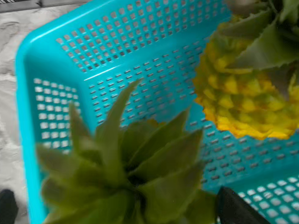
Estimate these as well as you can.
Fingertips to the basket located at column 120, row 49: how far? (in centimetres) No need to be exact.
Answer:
23
